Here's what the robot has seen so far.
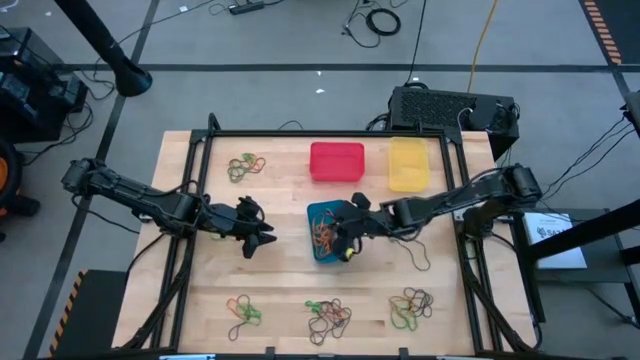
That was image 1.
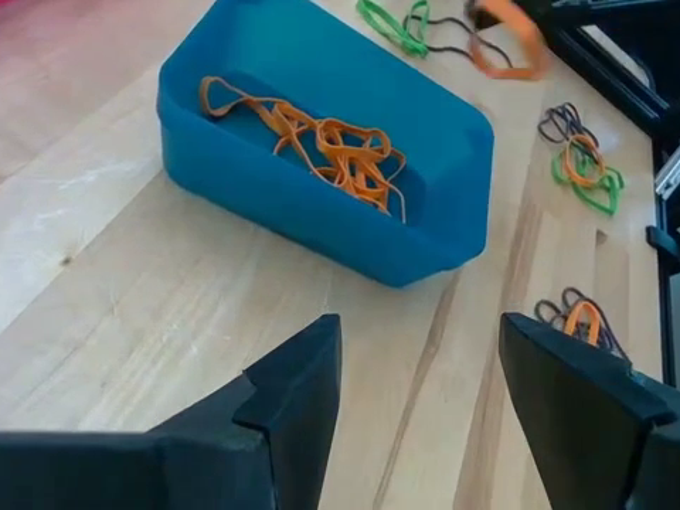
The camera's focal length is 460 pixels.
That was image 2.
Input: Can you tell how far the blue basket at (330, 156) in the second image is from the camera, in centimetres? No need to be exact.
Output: 30 cm.
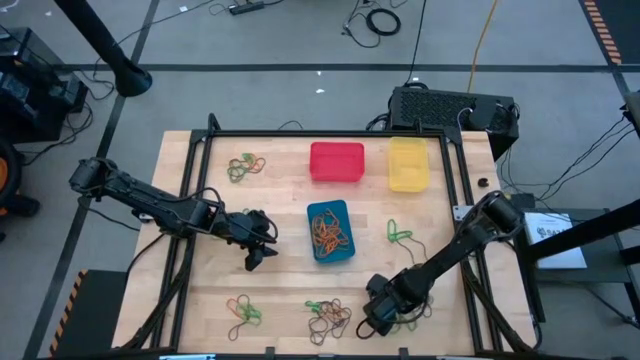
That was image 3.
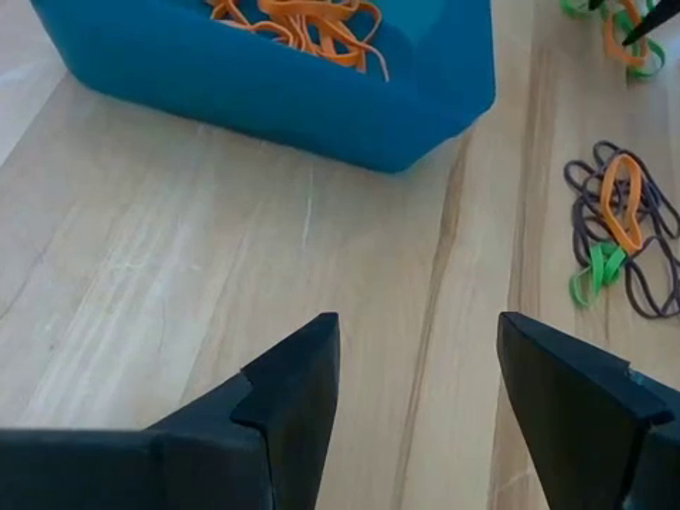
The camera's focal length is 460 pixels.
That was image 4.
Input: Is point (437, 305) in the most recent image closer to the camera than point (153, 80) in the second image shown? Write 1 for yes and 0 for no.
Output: 1
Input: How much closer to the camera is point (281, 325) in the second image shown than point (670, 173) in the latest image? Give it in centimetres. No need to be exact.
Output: 8 cm.
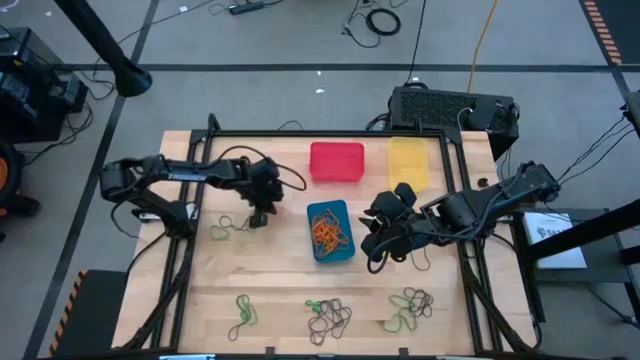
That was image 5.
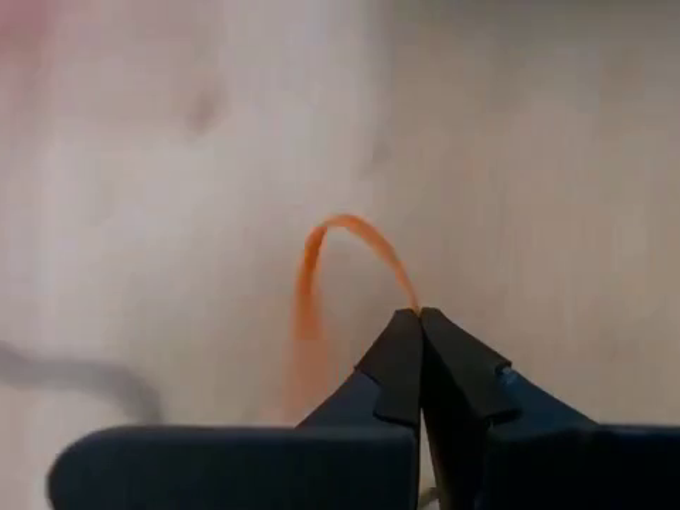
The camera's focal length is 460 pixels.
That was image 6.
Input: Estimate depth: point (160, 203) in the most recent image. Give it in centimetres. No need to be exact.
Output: 14 cm.
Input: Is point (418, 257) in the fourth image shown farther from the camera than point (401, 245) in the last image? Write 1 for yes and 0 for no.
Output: 1
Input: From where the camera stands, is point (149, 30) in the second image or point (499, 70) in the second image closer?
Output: Point (149, 30) in the second image.
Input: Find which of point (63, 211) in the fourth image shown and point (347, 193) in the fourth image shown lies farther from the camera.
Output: Point (347, 193) in the fourth image shown.
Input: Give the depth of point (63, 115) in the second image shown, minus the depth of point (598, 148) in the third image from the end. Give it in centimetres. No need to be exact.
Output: -6 cm.
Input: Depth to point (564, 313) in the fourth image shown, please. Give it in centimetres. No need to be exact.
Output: 25 cm.
